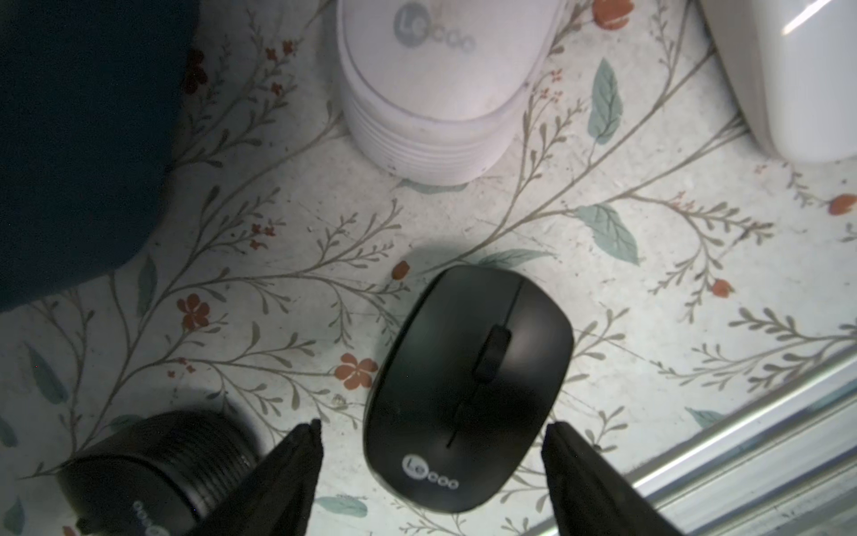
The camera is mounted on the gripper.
Input: In the wrist camera image, does the gripper need to move up or down to point straight at the black mouse near (469, 389)?
Output: up
Input: Along the viewing direction, how far away is the ribbed white mouse near (441, 69)? Measure in m. Number only.
Output: 0.073
Input: Shift the hand to face the ribbed white mouse near (441, 69): how much over and up or down? Measure in m. Number only. Use signs: + is right and up.
Output: (+0.003, +0.095)
Input: What's the along-axis gap between the gripper tips and the black mouse near (469, 389)? Measure in m. Number only.
Output: 0.006
